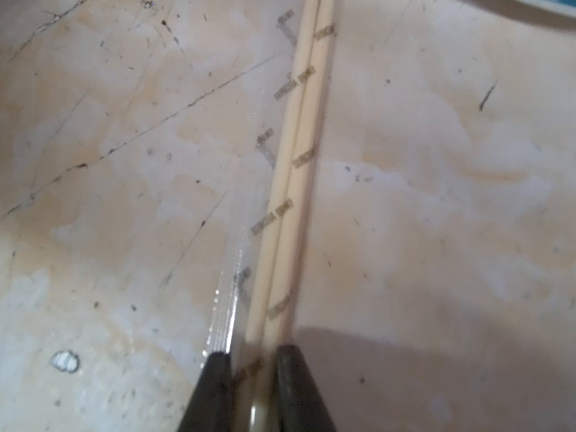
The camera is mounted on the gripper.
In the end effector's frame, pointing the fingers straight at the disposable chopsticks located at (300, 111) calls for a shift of 0.6 inches to the right and 2.0 inches up.
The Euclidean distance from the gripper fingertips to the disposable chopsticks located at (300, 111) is 2.9 inches.
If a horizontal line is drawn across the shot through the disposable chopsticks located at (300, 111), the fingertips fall below it.
